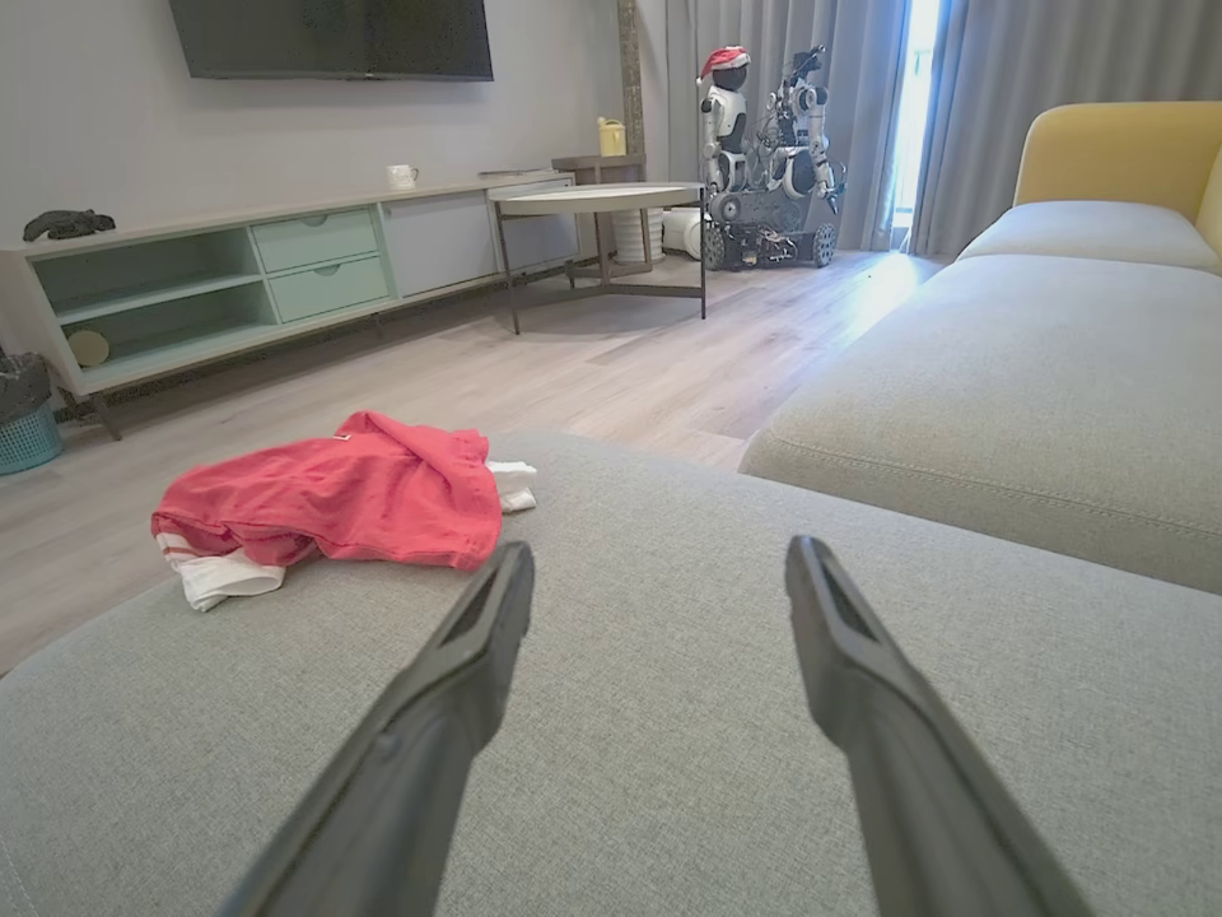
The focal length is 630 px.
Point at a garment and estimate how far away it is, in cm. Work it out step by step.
Position in the image: (344, 490)
Opposite edges: (170, 487), (498, 492)
Apparent span = sqrt((498 - 170)**2 + (492 - 487)**2) = 328 px
Physical span ~ 22.4 cm
Distance = focal length * physical span / apparent span = 630 * 22.4 / 328 = 43.0 cm
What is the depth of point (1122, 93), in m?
2.698
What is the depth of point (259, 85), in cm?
202.6
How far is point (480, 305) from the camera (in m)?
2.834
